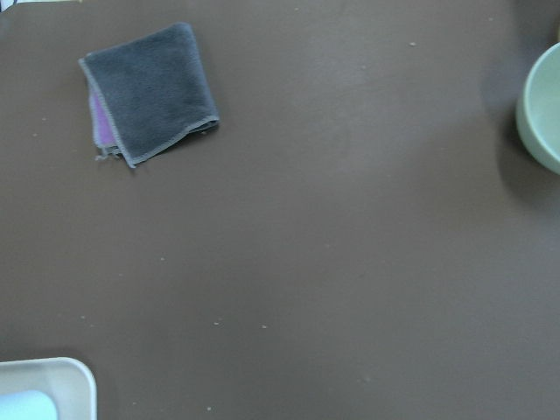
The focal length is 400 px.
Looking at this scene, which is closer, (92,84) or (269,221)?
(269,221)

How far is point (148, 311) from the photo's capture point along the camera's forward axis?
0.397 meters

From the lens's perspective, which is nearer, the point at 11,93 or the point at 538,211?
the point at 538,211

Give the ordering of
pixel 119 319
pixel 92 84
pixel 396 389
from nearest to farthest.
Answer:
pixel 396 389
pixel 119 319
pixel 92 84

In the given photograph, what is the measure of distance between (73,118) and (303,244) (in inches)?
11.22

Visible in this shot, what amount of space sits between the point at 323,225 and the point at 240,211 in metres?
0.084

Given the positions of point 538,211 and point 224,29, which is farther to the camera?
point 224,29

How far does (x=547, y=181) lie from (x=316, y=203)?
224 millimetres

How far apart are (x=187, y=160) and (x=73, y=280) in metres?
0.167

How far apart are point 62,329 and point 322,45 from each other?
39.5 centimetres

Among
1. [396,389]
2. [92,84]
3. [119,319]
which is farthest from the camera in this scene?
[92,84]

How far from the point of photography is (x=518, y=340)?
0.367m

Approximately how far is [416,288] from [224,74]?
29.4cm

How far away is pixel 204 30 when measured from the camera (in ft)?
1.467

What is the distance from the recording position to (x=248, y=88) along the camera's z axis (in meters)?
0.431

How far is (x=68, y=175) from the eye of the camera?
1.406ft

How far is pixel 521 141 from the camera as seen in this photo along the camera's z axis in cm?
39.9

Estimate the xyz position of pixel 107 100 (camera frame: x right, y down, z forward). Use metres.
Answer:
(-0.185, -0.115, 0.430)

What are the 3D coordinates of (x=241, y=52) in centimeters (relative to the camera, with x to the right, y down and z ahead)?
(-4.3, -17.0, 43.9)

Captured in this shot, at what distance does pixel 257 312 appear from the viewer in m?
0.389

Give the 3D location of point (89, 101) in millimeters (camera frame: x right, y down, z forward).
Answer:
(-207, -116, 438)

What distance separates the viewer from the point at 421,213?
39.4cm

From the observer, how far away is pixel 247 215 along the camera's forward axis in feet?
1.333
